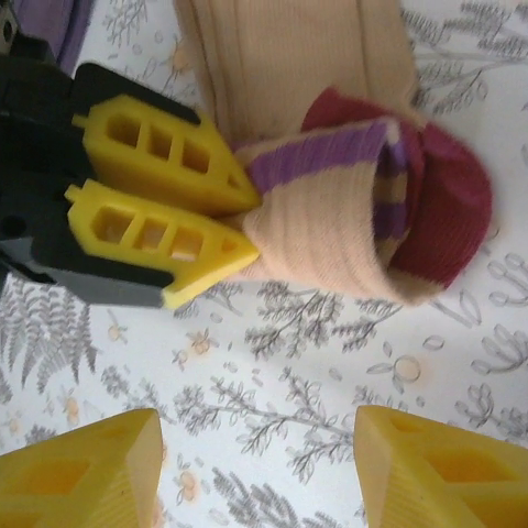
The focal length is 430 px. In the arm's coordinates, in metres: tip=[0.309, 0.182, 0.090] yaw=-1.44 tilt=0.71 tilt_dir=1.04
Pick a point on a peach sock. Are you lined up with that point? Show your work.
Peach sock: at (327, 241)
Spot straight below the gripper: (375, 354)
Gap right in the picture ≈ 0.000 m
Gap up in the picture ≈ 0.041 m
Picture right, in the arm's axes = (cos(yaw), sin(yaw)) = (cos(-1.44), sin(-1.44)) = (0.130, -0.991)
Picture up, in the arm's axes = (-sin(yaw), cos(yaw)) = (0.991, 0.130)
Move = gap right · picture right + gap up · picture up = 0.000 · (0.130, -0.991) + 0.041 · (0.991, 0.130) = (0.041, 0.005) m
Target = tip + move = (0.309, 0.182) + (0.041, 0.005) = (0.350, 0.187) m
Length of the move = √(0.041² + 0.005²) = 0.041 m
Lined up (within 0.02 m)? 0.041 ≥ 0.02, so no
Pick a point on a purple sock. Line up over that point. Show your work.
Purple sock: at (64, 21)
Spot straight below the gripper: (375, 354)
Gap right in the picture ≈ -0.165 m
Gap up in the picture ≈ 0.168 m
Picture right, in the arm's axes = (cos(yaw), sin(yaw)) = (cos(-1.44), sin(-1.44)) = (0.130, -0.991)
Picture up, in the arm's axes = (-sin(yaw), cos(yaw)) = (0.991, 0.130)
Move = gap right · picture right + gap up · picture up = -0.165 · (0.130, -0.991) + 0.168 · (0.991, 0.130) = (0.145, 0.185) m
Target = tip + move = (0.309, 0.182) + (0.145, 0.185) = (0.454, 0.367) m
Length of the move = √(0.145² + 0.185²) = 0.235 m
Lined up before moving (within 0.02 m)? 0.235 ≥ 0.02, so no
